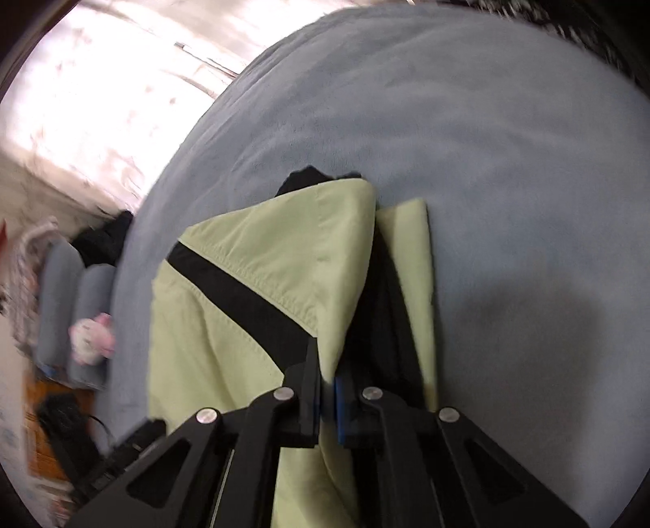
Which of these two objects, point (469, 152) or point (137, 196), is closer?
point (469, 152)

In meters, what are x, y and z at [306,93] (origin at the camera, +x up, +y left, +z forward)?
(0.257, 0.026, 0.273)

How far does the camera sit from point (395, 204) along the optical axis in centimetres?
14.5

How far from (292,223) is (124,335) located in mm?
673

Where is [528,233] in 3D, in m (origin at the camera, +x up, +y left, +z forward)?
(0.023, -0.100, 0.091)

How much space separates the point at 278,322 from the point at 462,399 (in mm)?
104

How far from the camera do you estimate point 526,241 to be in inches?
3.57

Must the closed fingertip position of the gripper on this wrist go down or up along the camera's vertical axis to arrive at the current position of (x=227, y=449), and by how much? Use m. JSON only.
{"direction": "down", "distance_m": 0.018}

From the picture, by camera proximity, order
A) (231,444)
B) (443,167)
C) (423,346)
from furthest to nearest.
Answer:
(443,167), (423,346), (231,444)

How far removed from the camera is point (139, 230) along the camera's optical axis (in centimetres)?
72.5

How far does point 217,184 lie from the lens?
335mm

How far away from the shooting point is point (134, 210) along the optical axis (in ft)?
3.54

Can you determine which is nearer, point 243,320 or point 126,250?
point 243,320

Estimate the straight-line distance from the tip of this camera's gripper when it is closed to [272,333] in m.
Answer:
0.03

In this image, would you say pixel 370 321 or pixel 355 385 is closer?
pixel 355 385

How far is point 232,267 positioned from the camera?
165 mm

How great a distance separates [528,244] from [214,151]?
0.51 m

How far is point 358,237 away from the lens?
12.3 centimetres

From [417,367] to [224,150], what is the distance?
1.438ft

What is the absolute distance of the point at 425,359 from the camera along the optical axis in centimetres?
10.3

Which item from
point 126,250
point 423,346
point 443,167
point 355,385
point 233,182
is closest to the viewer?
point 355,385

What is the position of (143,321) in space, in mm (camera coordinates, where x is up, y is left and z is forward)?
(-85, 370, 400)

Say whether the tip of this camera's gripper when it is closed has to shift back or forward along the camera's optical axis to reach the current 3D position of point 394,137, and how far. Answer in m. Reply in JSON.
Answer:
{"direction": "forward", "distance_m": 0.033}

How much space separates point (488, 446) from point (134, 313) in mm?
660

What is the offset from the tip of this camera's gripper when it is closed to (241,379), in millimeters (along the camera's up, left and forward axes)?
(-27, 55, 13)

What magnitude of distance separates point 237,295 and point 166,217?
47.5 centimetres

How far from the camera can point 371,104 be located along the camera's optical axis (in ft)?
0.62
